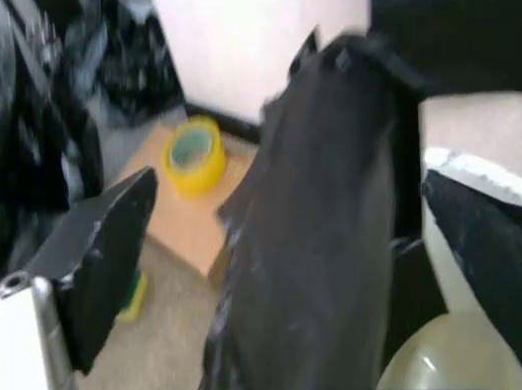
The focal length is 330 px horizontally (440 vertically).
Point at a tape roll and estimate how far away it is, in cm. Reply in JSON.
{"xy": [203, 163], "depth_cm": 59.9}
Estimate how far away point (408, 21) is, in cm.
34.9
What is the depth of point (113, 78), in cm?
87.1
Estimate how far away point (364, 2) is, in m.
0.42
